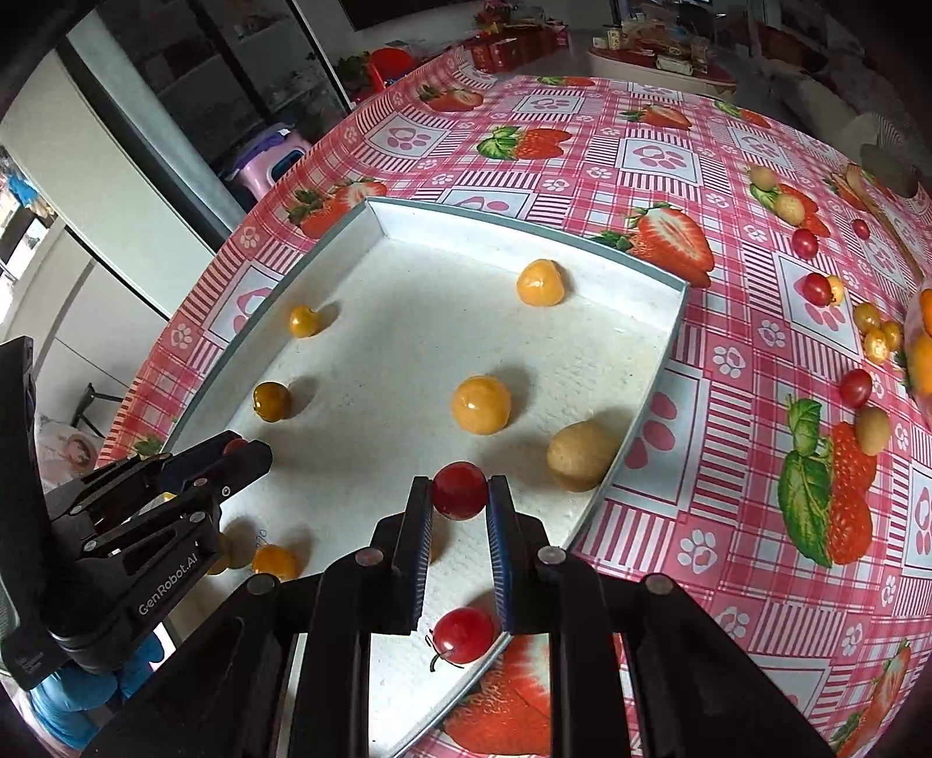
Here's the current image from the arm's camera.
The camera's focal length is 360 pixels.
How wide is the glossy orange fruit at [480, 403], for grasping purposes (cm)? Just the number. 2.4
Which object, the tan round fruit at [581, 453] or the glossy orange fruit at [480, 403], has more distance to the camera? glossy orange fruit
